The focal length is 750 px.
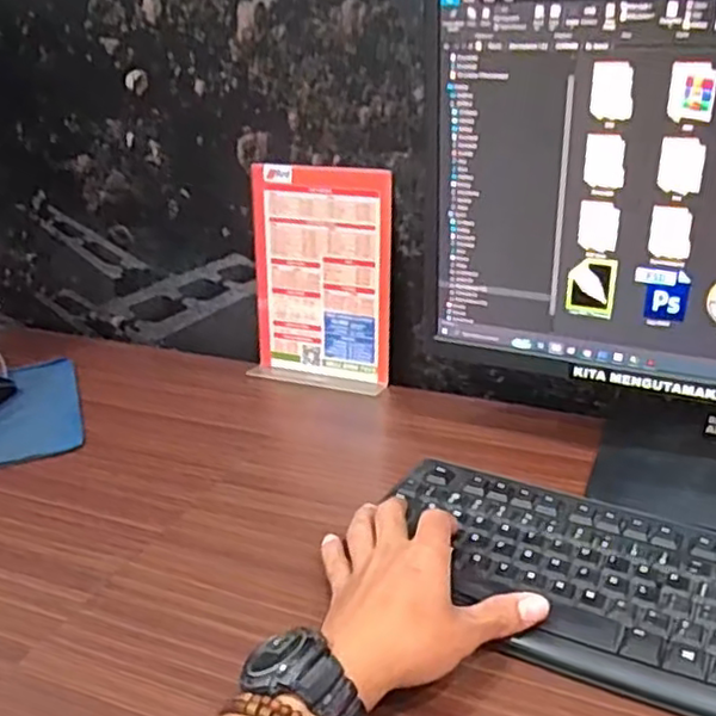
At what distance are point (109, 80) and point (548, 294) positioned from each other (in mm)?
526

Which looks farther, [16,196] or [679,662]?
[16,196]

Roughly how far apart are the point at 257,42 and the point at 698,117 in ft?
1.372

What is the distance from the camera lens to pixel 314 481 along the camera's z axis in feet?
2.044

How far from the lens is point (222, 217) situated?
829mm

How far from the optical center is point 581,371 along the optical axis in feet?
1.948

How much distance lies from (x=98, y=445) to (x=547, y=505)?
0.401 meters

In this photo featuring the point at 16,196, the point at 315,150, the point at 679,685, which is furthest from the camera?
the point at 16,196

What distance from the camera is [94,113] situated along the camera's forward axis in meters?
0.844

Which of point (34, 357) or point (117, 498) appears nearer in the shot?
point (117, 498)

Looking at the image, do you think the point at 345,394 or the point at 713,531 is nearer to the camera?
the point at 713,531

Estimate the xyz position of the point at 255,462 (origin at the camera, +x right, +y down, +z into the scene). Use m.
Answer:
(-0.088, 0.091, 0.651)

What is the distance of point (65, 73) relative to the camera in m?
0.845

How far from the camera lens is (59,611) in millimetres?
493

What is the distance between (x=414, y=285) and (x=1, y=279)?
1.906 feet

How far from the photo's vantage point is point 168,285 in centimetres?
88.8

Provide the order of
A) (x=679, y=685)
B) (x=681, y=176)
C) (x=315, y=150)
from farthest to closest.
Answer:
(x=315, y=150)
(x=681, y=176)
(x=679, y=685)

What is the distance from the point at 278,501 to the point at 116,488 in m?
0.134

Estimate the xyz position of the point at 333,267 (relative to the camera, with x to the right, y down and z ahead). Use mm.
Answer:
(-24, -90, 774)

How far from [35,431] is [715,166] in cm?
62.5

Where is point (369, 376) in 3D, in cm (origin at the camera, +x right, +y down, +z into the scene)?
(1.2, 2.0, 78.0)

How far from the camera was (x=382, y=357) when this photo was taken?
773 mm

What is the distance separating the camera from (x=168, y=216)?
86.2 cm
